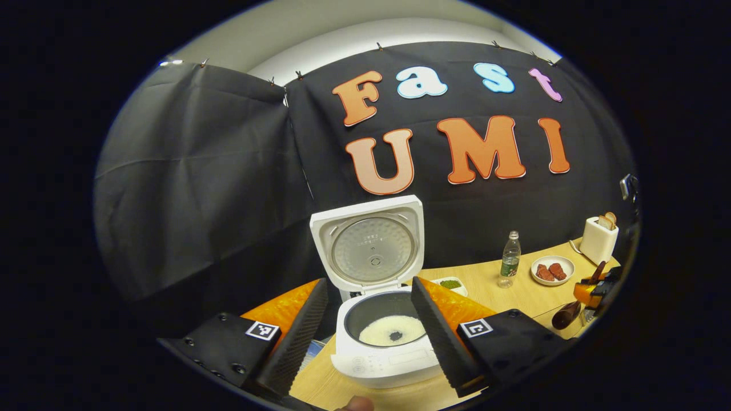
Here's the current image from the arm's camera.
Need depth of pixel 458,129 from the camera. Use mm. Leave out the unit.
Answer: 610
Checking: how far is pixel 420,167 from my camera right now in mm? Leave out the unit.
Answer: 731
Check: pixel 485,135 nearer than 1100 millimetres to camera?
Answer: yes
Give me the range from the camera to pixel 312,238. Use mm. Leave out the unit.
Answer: 942
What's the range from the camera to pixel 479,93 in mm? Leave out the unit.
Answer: 523
